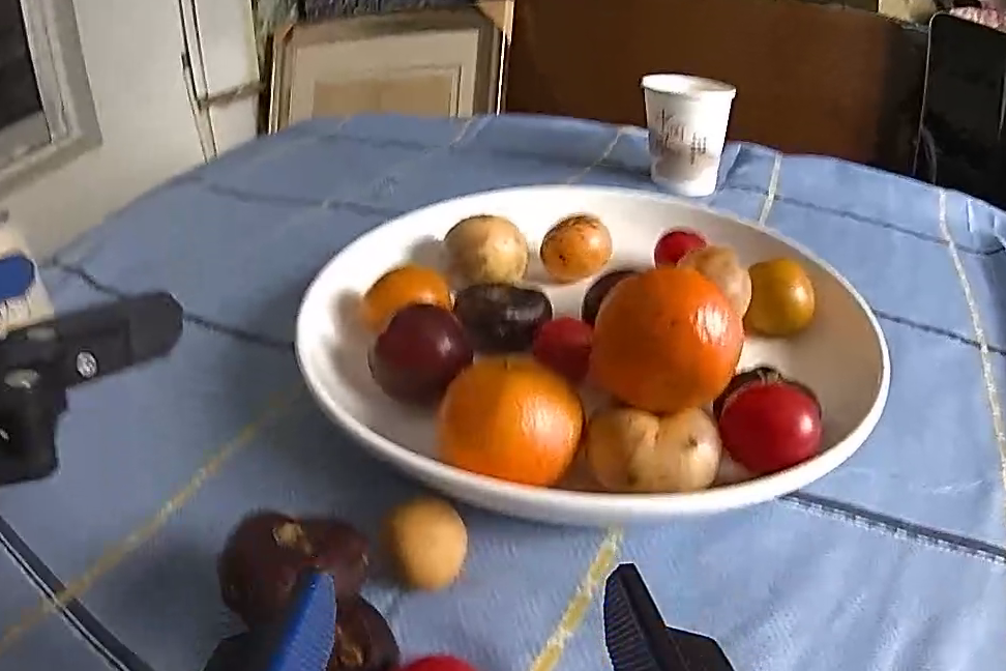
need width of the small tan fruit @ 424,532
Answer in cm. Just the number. 2.4
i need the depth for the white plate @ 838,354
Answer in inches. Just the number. 9.8
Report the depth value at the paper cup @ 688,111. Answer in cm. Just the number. 41.5
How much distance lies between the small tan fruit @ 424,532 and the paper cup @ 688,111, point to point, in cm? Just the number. 38.7
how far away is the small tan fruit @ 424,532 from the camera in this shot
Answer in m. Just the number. 0.190
